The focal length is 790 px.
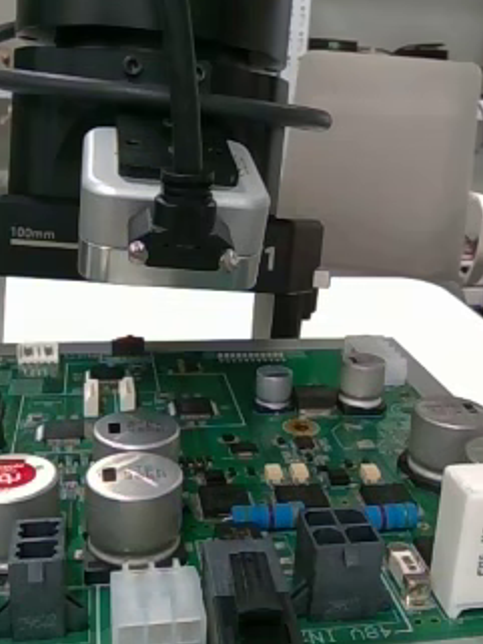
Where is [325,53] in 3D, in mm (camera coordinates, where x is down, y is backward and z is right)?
(-652, -1921, 205)

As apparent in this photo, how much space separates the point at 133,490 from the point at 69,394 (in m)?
0.08

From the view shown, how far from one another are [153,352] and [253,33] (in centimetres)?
10.1

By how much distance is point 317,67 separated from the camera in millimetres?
1921

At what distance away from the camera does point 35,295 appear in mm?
775

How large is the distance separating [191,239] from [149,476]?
0.05 metres

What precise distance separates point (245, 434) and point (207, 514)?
39 millimetres

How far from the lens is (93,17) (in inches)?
8.44

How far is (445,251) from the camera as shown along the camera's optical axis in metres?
2.00

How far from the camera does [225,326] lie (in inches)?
28.23

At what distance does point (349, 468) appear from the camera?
185 millimetres

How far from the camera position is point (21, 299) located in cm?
75.9

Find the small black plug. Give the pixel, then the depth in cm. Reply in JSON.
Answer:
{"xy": [255, 616], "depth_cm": 11.4}

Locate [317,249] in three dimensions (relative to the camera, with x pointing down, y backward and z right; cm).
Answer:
(-2.3, -25.0, 2.4)

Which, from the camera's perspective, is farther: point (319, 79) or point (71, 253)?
point (319, 79)

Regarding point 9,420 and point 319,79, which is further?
point 319,79

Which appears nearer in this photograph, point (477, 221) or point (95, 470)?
point (95, 470)

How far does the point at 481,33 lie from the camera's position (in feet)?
10.32
